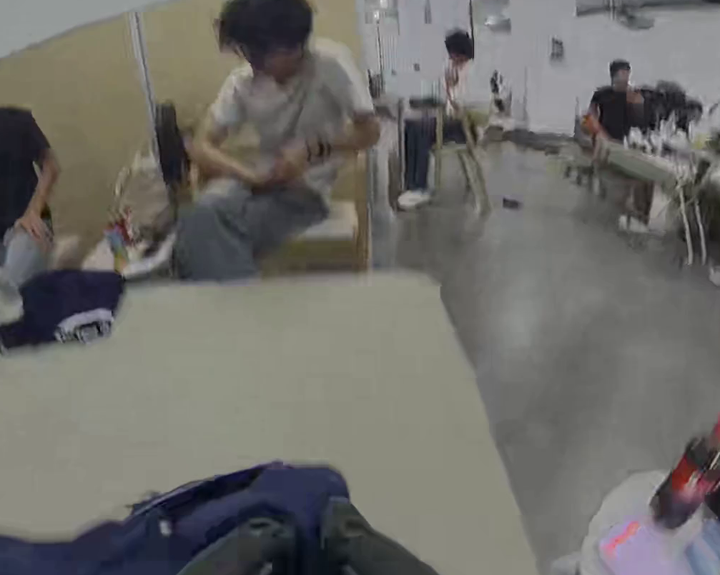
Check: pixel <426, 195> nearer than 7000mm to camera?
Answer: yes
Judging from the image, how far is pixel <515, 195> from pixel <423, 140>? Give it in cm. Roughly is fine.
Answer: roughly 97cm
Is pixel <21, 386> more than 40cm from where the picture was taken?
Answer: yes
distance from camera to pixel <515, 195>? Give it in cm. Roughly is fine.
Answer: Somewhere near 334cm.
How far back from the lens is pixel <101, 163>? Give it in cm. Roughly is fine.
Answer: Pixel <101, 163> sits about 168cm away.
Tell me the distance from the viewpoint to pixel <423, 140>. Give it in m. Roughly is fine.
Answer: Pixel <423, 140> sits about 2.98m away.
